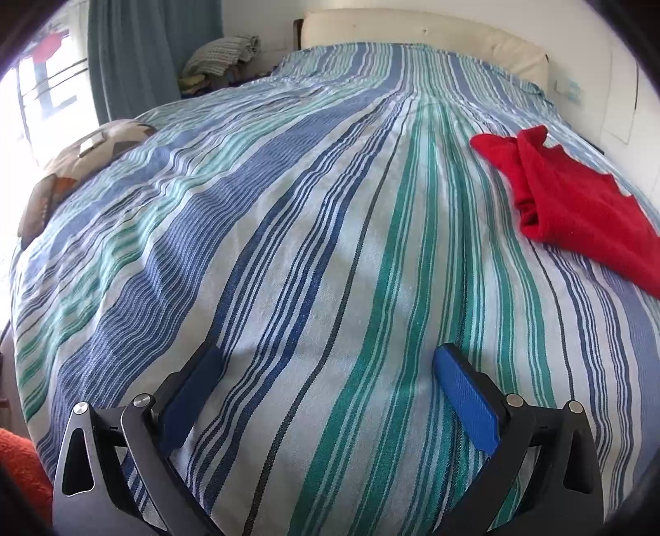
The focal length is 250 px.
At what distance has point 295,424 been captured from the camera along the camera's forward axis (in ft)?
0.245

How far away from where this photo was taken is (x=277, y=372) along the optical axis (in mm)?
88

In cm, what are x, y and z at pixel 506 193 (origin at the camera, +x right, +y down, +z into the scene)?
(15.2, -6.8, 16.7)

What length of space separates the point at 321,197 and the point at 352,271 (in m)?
0.066

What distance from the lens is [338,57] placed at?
1.027 metres

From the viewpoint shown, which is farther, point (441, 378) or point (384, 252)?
point (384, 252)

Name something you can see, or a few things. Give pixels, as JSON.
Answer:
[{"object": "sweater", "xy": [578, 202]}, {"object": "patterned cushion", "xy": [83, 161]}, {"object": "blue curtain", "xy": [152, 54]}, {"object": "cream headboard", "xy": [420, 37]}]

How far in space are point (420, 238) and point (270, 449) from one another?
12.1 centimetres

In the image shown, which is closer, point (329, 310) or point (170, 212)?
point (329, 310)

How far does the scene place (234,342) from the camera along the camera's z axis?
0.315 feet

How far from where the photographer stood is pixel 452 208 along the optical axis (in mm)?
151

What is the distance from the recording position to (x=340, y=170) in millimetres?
187

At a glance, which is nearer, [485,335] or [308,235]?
[485,335]

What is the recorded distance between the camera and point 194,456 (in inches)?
2.56

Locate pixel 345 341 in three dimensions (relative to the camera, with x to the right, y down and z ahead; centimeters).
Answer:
(0.7, 2.6, 9.5)

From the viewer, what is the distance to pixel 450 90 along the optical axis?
0.744 m

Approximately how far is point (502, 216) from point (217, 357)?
19.4 centimetres
